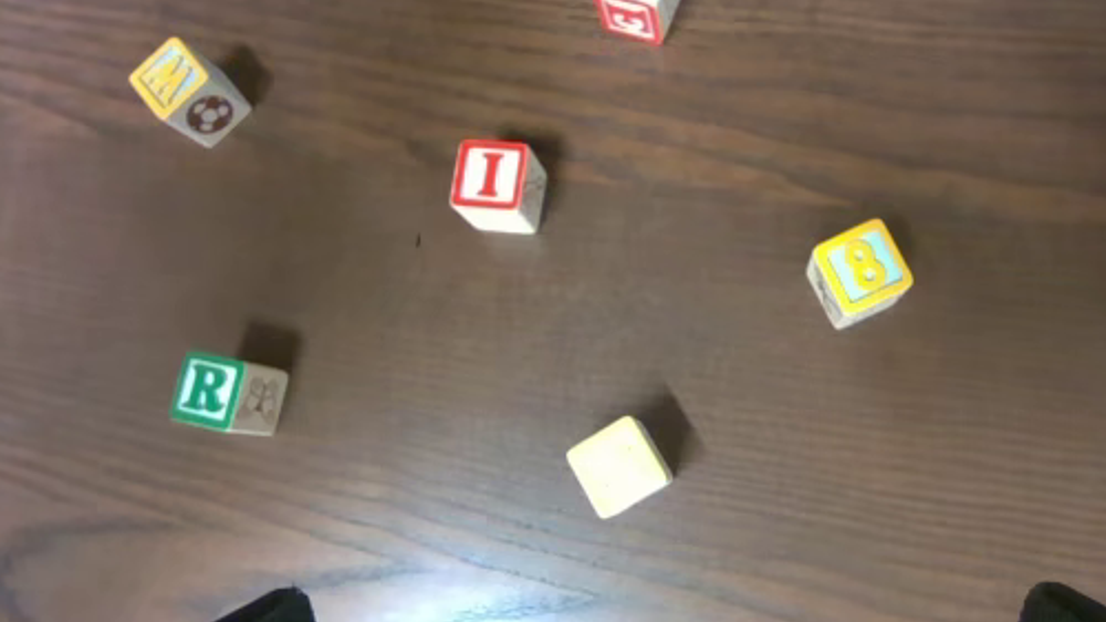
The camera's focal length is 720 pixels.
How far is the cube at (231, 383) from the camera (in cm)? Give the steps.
Actual span ≈ 3.0 cm
Edges: (221, 429), (237, 358)
Span in the image = √((237 - 221)² + (429 - 358)²) = 73 px
Depth = focal length · actual span / span in the image = 720 · 3.0 / 73 = 29.6 cm
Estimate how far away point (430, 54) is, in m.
0.343
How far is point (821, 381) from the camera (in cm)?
30.1
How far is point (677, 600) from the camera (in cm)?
29.6
